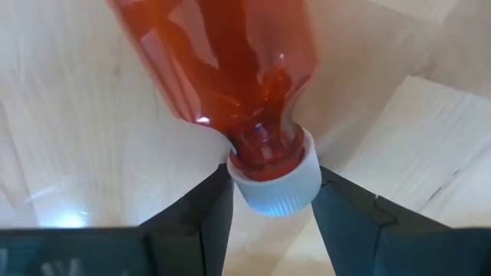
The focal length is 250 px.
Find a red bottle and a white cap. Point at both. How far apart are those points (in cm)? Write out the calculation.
Red bottle: at (225, 49), depth ≈ 6.9 cm
White cap: at (278, 196), depth ≈ 8.5 cm
Difference in the image plane ≈ 4.7 cm
Depth difference = 8.5 - 6.9 = 1.6 cm
Distance = sqrt(difference in the image plane^2 + depth difference^2) = sqrt(4.7^2 + 1.6^2) = 5.0 cm
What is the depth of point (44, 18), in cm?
7.5
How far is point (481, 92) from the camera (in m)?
0.081
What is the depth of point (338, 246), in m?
0.079
